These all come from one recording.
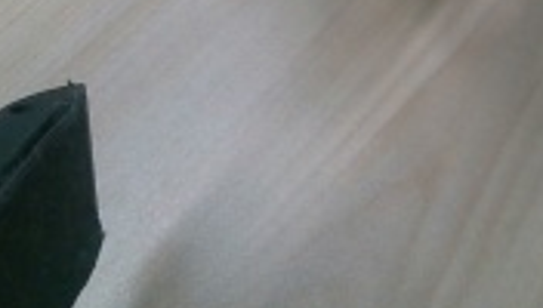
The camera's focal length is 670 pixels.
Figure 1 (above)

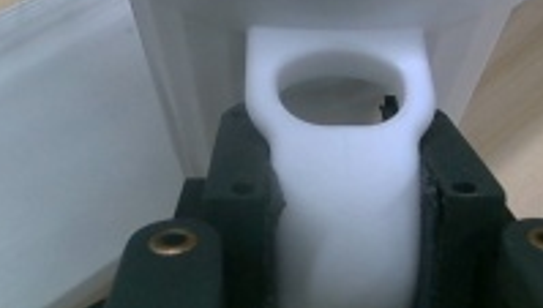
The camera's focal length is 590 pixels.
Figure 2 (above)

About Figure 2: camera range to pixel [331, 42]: 0.086 m
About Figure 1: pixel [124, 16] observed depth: 0.151 m
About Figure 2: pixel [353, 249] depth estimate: 0.075 m
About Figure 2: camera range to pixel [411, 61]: 0.085 m
